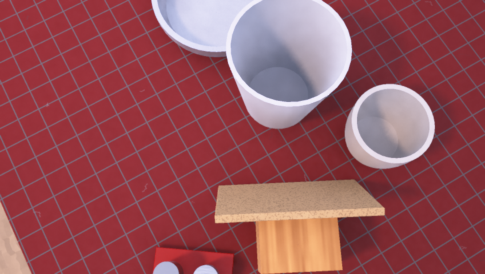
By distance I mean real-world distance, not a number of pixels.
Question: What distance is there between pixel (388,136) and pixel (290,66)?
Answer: Roughly 10.5 cm

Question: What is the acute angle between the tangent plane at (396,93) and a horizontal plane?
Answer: Roughly 89 degrees

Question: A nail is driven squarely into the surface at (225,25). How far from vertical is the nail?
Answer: Roughly 0 degrees

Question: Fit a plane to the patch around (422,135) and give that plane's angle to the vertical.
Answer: Roughly 2 degrees

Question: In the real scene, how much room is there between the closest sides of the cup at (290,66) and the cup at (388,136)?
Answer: Roughly 2.4 cm

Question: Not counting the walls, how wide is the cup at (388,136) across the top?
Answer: Roughly 5.5 cm

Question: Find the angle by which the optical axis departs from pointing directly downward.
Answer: Roughly 15 degrees

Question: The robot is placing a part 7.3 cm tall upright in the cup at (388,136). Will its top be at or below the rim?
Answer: No

